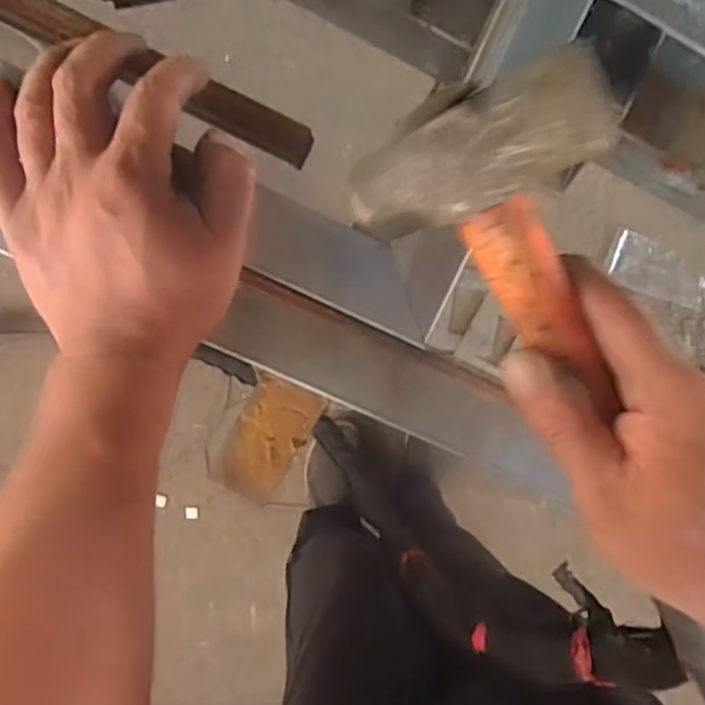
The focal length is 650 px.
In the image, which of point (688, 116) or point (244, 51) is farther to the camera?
point (244, 51)

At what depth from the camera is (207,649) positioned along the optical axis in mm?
1226

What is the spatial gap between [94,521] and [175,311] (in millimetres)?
93

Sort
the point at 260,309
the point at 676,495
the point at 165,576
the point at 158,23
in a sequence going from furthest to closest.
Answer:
the point at 165,576
the point at 158,23
the point at 260,309
the point at 676,495

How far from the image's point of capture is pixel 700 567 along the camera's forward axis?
225 millimetres

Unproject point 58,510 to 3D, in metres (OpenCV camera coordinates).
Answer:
(-0.112, 0.060, 0.247)

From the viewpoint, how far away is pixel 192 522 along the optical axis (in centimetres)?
120.1

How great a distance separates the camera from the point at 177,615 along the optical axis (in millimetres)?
1217

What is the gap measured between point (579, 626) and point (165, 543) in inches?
36.53

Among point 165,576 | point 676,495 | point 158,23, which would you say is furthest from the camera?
point 165,576

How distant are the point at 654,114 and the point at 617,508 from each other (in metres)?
0.236

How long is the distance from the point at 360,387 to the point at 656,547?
165 millimetres

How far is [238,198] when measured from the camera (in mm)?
298

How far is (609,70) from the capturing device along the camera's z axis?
32.2 cm

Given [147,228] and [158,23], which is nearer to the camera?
[147,228]

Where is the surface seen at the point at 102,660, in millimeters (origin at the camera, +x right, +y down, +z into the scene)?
(-90, 111, 231)

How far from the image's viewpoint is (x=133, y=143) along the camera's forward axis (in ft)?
0.910

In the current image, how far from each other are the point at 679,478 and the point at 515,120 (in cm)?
13.5

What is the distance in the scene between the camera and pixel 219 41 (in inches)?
40.95

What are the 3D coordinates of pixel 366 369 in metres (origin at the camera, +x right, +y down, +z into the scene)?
(0.008, 0.009, 0.343)

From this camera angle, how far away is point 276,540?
123.3cm

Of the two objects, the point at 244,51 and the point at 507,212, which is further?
the point at 244,51

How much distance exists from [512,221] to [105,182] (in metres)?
0.169
